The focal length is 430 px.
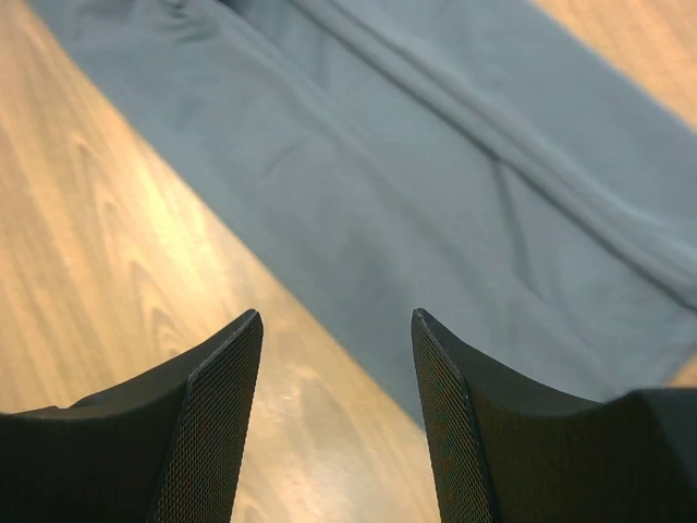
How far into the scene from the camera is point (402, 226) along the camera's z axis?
26.9 centimetres

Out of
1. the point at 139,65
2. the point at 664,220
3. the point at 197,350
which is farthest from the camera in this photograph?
the point at 139,65

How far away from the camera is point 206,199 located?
0.280 meters

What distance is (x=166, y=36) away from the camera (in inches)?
11.47

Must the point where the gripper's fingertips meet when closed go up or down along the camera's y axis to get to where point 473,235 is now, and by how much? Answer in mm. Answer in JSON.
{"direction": "up", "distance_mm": 37}

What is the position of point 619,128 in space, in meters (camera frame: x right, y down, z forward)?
(0.167, -0.085, 0.264)

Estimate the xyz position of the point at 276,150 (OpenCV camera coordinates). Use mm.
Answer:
(-49, -73, 278)

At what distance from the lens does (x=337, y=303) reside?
267 millimetres

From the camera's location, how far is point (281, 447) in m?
0.264

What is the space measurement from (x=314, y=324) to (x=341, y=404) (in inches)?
2.05

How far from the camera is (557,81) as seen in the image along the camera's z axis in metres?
0.269

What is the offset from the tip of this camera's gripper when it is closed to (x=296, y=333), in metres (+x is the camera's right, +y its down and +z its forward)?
(-0.028, 0.024, 0.120)

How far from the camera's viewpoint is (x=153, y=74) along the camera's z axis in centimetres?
28.9

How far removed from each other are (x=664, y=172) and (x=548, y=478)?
27.7 cm

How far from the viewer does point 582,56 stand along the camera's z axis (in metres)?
0.270

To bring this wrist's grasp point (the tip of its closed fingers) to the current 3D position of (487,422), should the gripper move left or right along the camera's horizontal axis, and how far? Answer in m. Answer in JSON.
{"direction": "right", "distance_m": 0.028}

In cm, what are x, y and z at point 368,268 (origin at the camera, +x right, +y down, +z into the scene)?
(1.1, 0.3, 26.8)

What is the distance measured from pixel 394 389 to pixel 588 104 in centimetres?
21.6

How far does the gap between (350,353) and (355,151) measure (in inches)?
5.03

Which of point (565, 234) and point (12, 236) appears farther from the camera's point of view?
point (12, 236)

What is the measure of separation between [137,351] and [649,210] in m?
0.334

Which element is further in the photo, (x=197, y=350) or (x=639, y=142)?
(x=639, y=142)

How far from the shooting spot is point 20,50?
30.4 centimetres

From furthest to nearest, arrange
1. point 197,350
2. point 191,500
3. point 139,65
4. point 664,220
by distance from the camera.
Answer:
point 139,65 > point 664,220 > point 197,350 > point 191,500

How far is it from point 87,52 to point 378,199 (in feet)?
0.754

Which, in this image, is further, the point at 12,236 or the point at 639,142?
the point at 12,236

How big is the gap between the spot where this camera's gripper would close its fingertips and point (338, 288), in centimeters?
11.9
